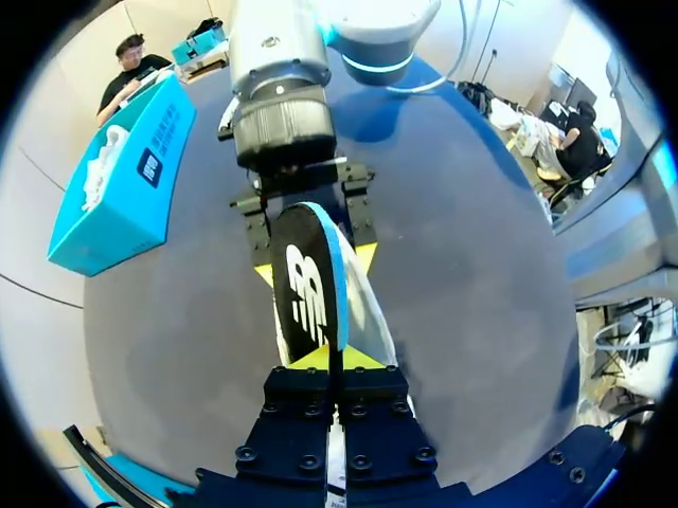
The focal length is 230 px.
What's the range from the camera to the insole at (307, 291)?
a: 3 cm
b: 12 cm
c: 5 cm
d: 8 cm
b
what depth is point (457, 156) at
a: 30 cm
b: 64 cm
a
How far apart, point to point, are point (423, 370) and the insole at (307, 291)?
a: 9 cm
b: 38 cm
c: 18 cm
c
